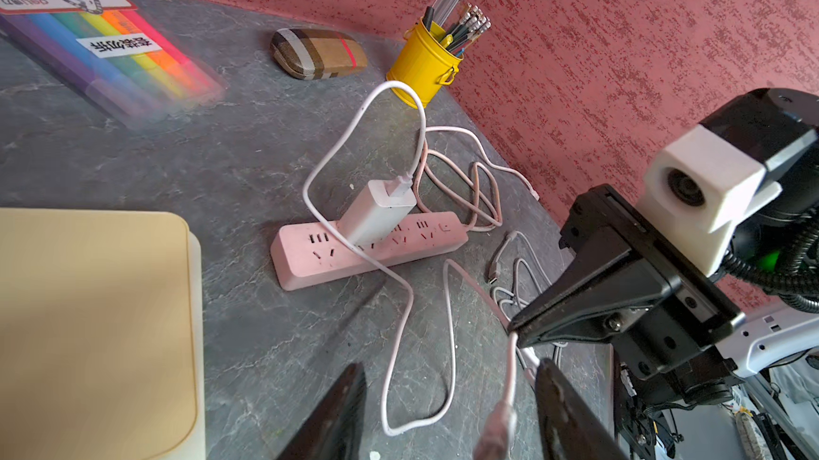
[request] left or right for the pink power strip near (368, 249)
A) left
B) right
[reply] A
[request] left or right for the white charger near (377, 208)
A) right
B) left
[reply] B
[request] Would the pink power strip near (368, 249) remain out ahead of the end effector after it moves 0.1 m forward?
A) Yes
B) No
[reply] A
[request] How far forward, along the gripper's axis, is the white charger near (377, 208) from the tips of the jaws?
A) 0.161 m
B) 0.075 m
[reply] A
